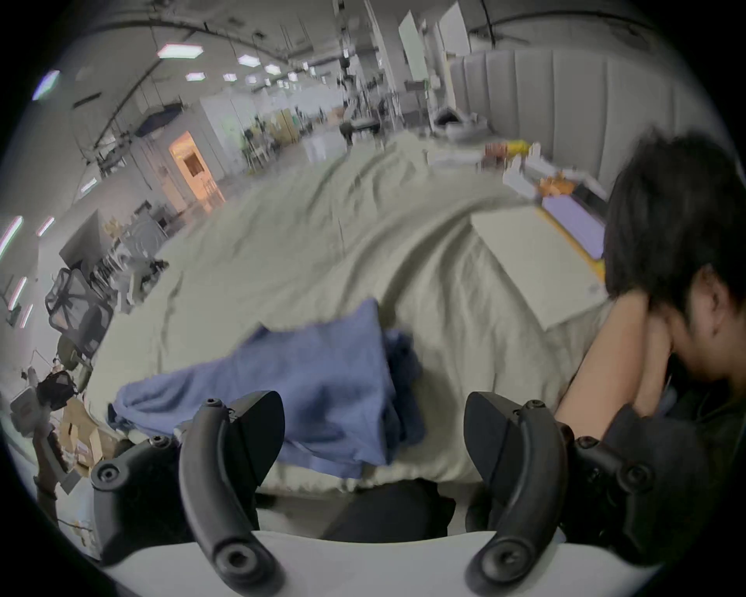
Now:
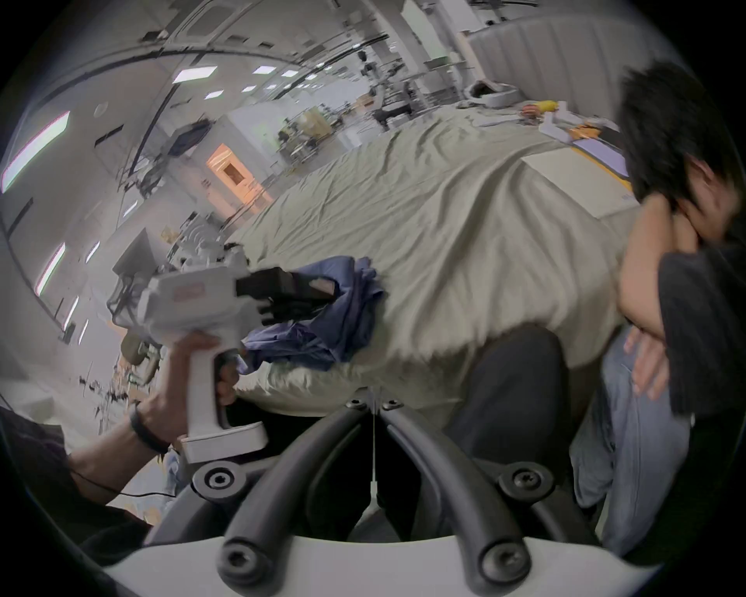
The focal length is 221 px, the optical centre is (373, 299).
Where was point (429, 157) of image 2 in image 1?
[361, 199]
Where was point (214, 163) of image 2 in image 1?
[176, 150]
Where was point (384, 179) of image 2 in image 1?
[306, 219]
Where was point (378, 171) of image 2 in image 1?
[303, 207]
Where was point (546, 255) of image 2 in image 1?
[460, 384]
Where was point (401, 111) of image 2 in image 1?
[368, 128]
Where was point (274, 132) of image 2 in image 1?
[241, 128]
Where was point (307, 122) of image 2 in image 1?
[276, 123]
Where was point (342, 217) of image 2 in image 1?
[250, 263]
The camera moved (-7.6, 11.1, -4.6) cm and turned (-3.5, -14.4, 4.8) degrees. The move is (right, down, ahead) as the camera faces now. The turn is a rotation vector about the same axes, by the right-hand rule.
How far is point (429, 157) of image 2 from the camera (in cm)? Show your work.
In image 1: (361, 199)
Lens distortion: too large to triangulate
Estimated depth ≈ 47.4 cm
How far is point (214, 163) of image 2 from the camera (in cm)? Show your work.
In image 1: (176, 150)
Lens distortion: too large to triangulate
Estimated depth ≈ 519.8 cm
